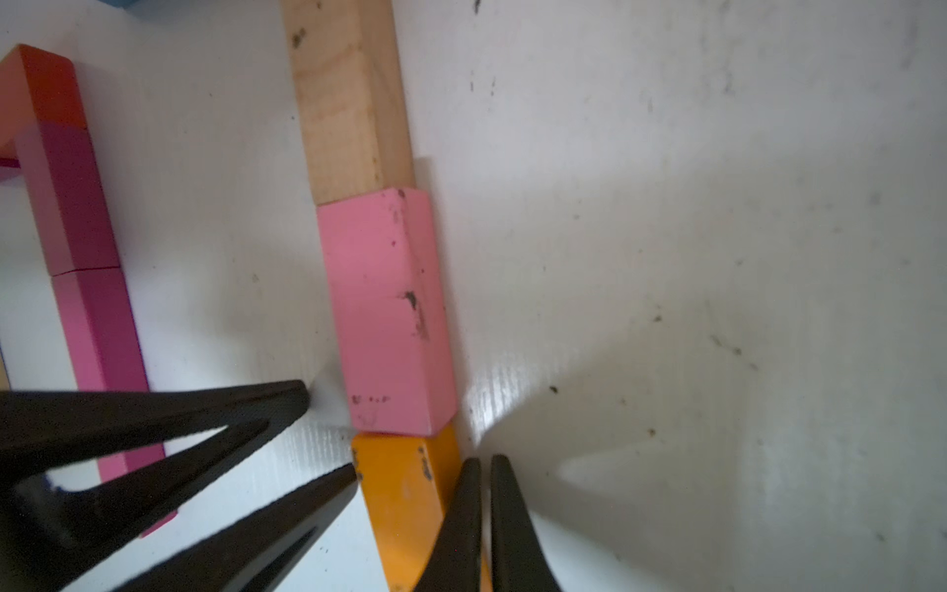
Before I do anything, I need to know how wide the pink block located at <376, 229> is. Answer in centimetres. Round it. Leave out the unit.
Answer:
3
